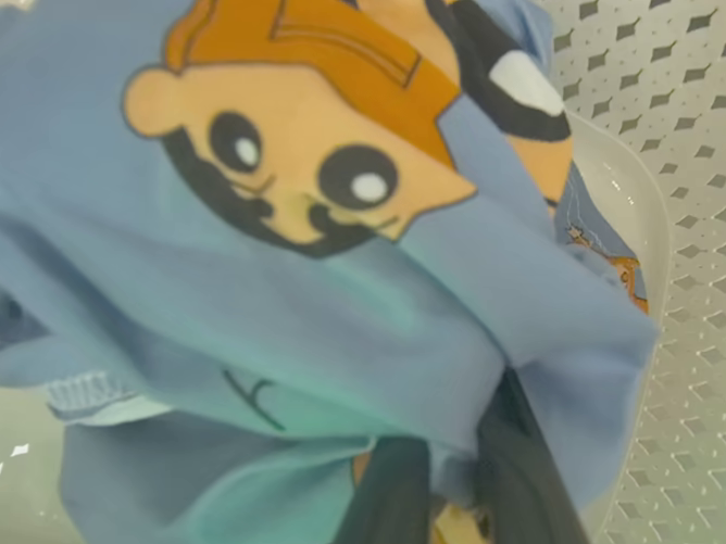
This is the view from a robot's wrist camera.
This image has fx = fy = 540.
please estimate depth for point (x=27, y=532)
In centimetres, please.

Estimated at 18.3 centimetres.

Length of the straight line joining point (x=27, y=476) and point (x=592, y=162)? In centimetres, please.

~20.6 centimetres

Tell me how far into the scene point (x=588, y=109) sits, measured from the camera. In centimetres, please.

Somewhere near 15.7 centimetres.

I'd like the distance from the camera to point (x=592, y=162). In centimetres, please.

Its depth is about 17.4 centimetres.

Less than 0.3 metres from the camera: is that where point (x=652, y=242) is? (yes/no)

yes

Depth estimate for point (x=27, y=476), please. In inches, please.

Point (x=27, y=476) sits about 7.2 inches away.

